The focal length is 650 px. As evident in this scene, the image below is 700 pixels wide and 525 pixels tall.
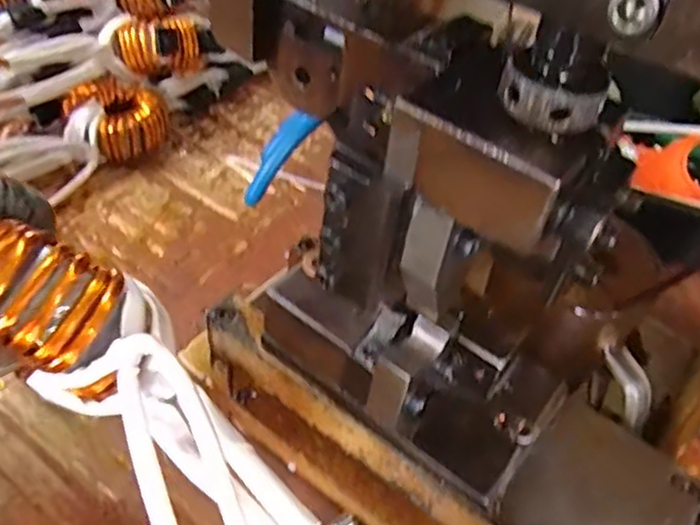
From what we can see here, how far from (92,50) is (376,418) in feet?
1.28

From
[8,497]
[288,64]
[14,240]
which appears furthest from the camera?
[8,497]

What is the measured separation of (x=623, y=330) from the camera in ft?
1.05

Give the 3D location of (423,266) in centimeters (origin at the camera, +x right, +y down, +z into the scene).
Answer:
(2.5, 0.1, 22.3)

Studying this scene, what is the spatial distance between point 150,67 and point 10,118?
0.12m

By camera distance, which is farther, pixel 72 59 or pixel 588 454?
pixel 72 59

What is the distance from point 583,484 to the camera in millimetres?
295

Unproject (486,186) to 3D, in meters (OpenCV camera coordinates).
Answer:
(0.040, -0.022, 0.190)

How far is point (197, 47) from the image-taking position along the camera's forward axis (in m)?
0.55

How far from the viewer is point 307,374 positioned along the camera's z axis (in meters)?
0.32

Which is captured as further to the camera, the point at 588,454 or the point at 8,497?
the point at 8,497

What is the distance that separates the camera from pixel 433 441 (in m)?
0.29

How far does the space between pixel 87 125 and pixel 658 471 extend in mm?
453

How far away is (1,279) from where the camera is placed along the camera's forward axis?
0.682 feet

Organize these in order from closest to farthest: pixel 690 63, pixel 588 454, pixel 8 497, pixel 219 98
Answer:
pixel 690 63 → pixel 588 454 → pixel 8 497 → pixel 219 98

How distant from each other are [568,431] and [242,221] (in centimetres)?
30.0

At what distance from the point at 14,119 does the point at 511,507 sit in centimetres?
47.7

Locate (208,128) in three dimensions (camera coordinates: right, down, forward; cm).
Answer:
(-12.8, -12.2, 59.1)

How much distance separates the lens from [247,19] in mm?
263

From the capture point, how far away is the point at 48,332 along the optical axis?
0.677ft

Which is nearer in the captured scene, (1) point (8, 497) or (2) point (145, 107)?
(1) point (8, 497)

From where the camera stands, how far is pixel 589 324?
325 millimetres

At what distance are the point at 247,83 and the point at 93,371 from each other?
46.7 centimetres
